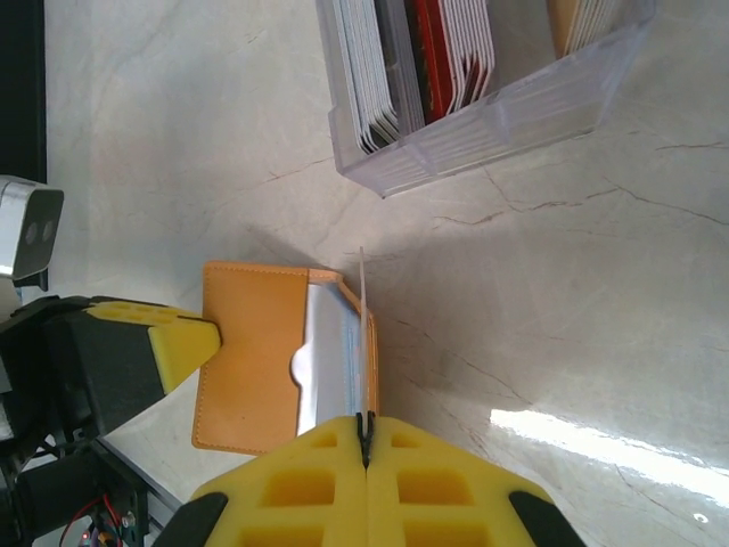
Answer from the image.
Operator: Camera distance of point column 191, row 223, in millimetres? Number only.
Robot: 310
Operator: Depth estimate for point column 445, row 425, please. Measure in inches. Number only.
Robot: 7.7
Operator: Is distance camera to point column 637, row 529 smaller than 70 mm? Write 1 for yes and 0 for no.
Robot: 0
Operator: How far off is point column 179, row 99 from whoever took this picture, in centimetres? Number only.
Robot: 30.6
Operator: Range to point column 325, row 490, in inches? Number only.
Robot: 2.8
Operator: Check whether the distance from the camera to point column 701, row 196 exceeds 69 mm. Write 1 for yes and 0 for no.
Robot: 1
